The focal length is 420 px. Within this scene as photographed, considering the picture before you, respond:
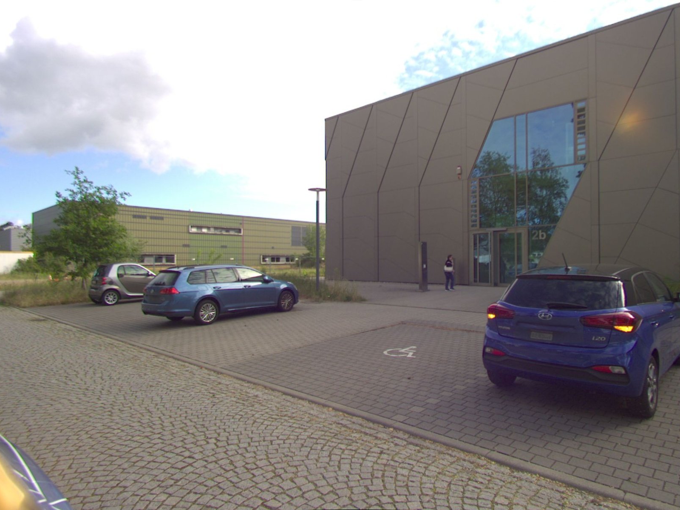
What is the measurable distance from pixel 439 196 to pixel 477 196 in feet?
6.60

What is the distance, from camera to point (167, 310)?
10.2 meters

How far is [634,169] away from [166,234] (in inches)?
2811

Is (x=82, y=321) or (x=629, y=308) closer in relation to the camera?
(x=629, y=308)

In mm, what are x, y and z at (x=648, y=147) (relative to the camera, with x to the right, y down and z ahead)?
(11120, -3770, 14729)

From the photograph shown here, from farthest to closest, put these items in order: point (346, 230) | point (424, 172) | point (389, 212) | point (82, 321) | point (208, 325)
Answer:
point (346, 230) → point (389, 212) → point (424, 172) → point (82, 321) → point (208, 325)

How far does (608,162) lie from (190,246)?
235 ft

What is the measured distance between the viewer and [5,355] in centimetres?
732

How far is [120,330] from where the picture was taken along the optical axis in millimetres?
10677

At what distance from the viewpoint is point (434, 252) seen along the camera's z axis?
20851mm

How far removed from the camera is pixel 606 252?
15651 millimetres

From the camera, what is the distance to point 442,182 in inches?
811

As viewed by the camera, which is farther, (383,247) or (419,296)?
(383,247)

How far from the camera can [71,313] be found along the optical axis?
48.3 ft

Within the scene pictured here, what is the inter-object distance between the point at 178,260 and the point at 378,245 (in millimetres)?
60117

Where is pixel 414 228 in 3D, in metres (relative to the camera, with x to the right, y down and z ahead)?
(3.85, -1.31, 21.71)

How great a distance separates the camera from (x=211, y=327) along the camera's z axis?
10455 millimetres

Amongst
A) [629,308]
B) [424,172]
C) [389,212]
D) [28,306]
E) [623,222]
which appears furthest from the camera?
[389,212]

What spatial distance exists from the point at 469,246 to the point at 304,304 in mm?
9068

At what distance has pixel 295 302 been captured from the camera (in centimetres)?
1303

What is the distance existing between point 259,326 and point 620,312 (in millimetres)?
8003

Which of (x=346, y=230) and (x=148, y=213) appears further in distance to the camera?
(x=148, y=213)

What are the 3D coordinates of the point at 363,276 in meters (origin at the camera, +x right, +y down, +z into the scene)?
(1.38, 1.22, 24.19)
